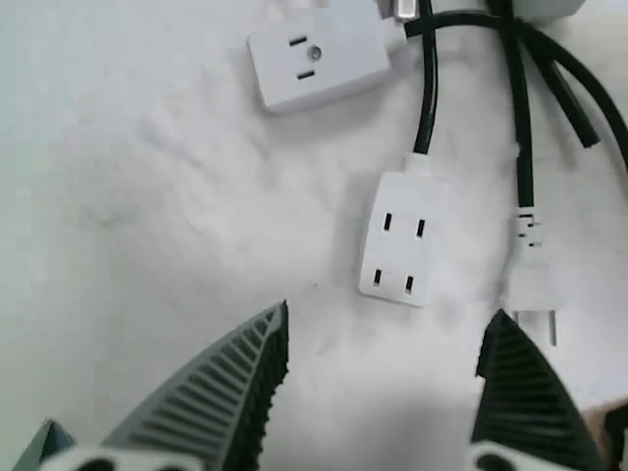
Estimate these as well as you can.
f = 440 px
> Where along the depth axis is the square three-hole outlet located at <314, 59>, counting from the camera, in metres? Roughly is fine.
Around 0.17 m.
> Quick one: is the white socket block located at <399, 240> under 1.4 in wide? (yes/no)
Yes.
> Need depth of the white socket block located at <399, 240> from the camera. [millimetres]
Around 165 mm.
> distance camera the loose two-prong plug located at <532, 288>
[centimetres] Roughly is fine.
Around 17 cm.
